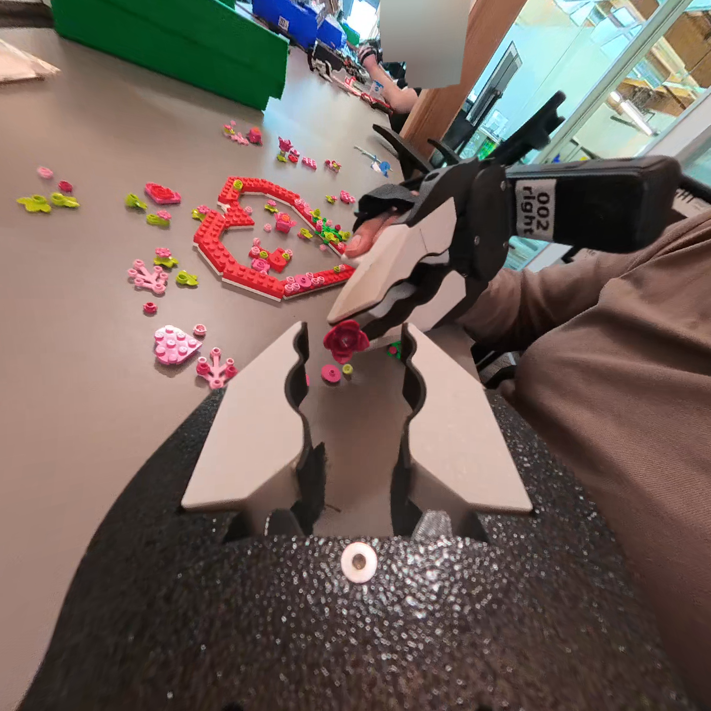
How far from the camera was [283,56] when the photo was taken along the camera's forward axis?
0.47 meters

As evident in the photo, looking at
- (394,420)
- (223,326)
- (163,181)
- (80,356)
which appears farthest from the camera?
(163,181)

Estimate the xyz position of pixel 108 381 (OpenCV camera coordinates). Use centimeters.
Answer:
(-13.0, 1.4, 15.7)

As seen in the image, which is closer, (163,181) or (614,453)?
(614,453)

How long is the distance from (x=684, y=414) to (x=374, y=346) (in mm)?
221

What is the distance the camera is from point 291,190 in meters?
0.39

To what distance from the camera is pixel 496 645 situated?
0.136 ft

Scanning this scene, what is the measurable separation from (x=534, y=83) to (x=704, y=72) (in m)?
1.74

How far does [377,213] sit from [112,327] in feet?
0.57

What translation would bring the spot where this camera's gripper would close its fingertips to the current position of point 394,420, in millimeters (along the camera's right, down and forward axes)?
(30, 66, 84)

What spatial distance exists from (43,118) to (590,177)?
41.5 centimetres

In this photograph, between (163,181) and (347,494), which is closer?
(347,494)

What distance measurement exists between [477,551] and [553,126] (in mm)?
1373

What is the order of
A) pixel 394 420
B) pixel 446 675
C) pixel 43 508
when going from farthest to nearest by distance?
pixel 394 420
pixel 43 508
pixel 446 675

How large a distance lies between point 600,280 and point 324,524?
376 mm

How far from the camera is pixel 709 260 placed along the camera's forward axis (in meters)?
0.25

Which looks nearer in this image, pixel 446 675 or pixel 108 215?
pixel 446 675

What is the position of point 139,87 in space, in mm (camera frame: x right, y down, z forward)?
(-264, -327, 364)

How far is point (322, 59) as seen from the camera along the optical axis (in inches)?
52.33

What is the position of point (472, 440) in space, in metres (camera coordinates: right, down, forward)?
(0.030, 0.022, 0.076)

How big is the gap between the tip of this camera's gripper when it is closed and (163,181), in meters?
0.27

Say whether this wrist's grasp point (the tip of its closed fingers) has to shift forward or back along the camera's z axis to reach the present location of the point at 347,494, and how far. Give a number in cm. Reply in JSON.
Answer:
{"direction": "forward", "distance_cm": 2.9}

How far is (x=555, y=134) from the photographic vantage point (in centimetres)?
248.8

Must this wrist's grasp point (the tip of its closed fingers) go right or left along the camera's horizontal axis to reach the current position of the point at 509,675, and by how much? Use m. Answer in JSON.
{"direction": "right", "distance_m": 0.020}

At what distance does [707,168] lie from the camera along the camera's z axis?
223.2cm

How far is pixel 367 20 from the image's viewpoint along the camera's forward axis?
4.31m

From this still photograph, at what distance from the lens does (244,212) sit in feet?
0.97
